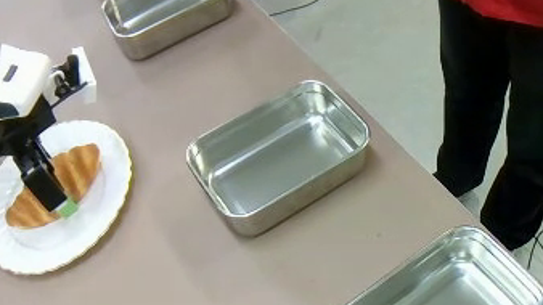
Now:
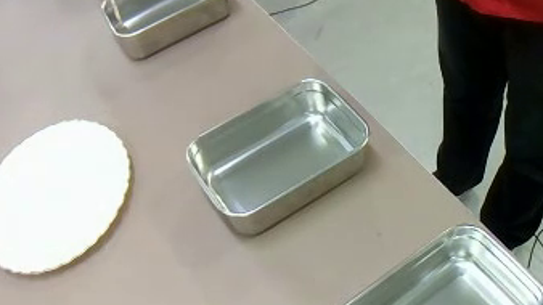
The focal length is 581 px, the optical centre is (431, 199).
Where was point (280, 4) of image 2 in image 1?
[280, 4]
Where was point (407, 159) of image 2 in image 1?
[407, 160]
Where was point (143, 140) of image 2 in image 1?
[144, 141]
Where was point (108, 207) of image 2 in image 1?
[108, 209]
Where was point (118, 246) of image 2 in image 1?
[118, 247]
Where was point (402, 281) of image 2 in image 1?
[402, 282]
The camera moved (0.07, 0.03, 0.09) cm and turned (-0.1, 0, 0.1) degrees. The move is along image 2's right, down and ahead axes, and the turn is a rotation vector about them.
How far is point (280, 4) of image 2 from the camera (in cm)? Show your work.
Match in image 1: (280, 4)
Lens distortion: too large to triangulate
Depth ≈ 223.5 cm
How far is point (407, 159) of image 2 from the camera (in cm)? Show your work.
Match in image 1: (407, 160)
Lens distortion: small
Corrected for the turn = (407, 160) rotated by (0.1, 0, -0.1) degrees = (407, 159)
Parallax in x = 407 - 407 = 0 px, too small to triangulate
Depth ≈ 67.4 cm
